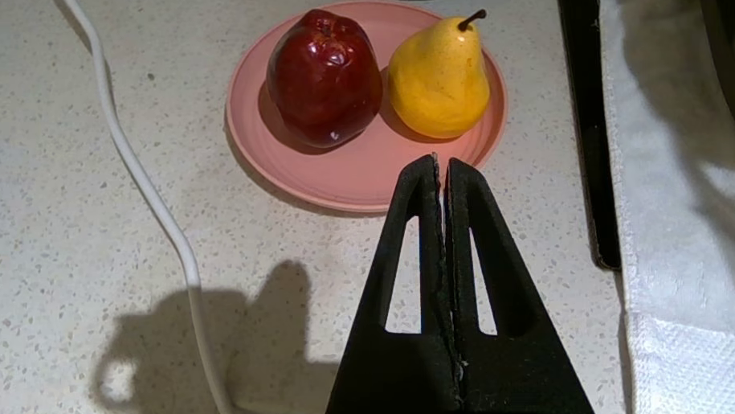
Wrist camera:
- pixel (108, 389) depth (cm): 29.4
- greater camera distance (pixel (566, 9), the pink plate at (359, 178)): pixel (566, 9)
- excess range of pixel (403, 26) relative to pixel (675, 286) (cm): 11.5
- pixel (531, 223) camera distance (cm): 35.1
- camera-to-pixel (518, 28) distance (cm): 45.6
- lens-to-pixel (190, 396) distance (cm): 29.2
